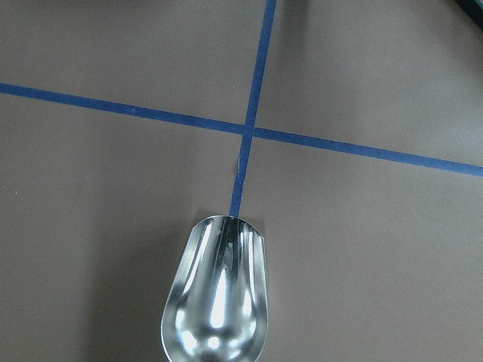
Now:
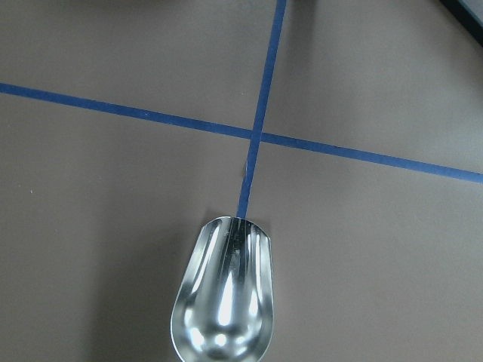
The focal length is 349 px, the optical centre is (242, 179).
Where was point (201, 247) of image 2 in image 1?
[193, 247]
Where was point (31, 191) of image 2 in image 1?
[16, 192]
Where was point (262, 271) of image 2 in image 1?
[255, 272]
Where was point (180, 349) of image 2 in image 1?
[172, 353]
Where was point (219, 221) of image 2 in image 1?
[212, 220]
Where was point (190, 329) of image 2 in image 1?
[182, 332]
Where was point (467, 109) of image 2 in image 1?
[469, 100]
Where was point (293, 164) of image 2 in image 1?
[288, 160]
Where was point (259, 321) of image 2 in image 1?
[254, 323]
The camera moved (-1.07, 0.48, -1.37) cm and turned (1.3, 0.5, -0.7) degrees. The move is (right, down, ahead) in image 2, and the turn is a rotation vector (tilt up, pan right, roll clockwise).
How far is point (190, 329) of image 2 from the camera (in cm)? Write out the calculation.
Same point in image 1: (182, 332)
Lens distortion: small
Without the rotation = (182, 332) rotated by (-1.3, -0.5, 0.7) degrees = (176, 341)
Disparity in x = 176 − 190 = -14 px
Pixels from centre = 176 − 242 = -66 px
Depth = (focal length × move right − pixels from centre × move ahead) / disparity = (349 × (-1.07) − (-66) × (-1.37)) / (-14) = (-373.43 − 90.42) / (-14) = -463.85 / (-14) = 33.1 cm
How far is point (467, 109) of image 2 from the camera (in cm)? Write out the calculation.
Same point in image 1: (469, 100)
Lens distortion: small
Without the rotation = (469, 100) rotated by (-1.3, -0.5, 0.7) degrees = (465, 111)
Disparity in x = 465 − 467 = -2 px, too small to triangulate
Estimated depth ≈ 38.0 cm
